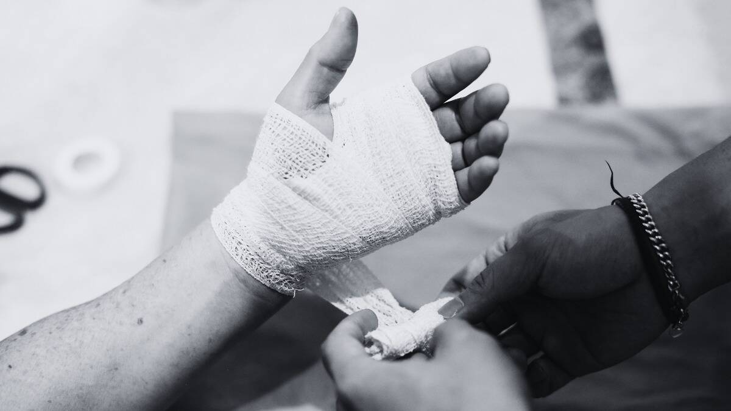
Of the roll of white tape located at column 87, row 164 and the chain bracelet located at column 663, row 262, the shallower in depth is the chain bracelet.
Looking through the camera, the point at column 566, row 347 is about 36.4 centimeters away.
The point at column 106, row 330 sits 35.9 centimeters from the camera.
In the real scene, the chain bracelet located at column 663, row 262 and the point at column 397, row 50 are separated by 22.4 centimeters, point to point.
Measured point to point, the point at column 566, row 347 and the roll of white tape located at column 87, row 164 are 31.0 centimeters apart.
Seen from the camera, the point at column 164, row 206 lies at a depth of 45.4 centimeters.
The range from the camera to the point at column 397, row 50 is 48.4 centimeters.
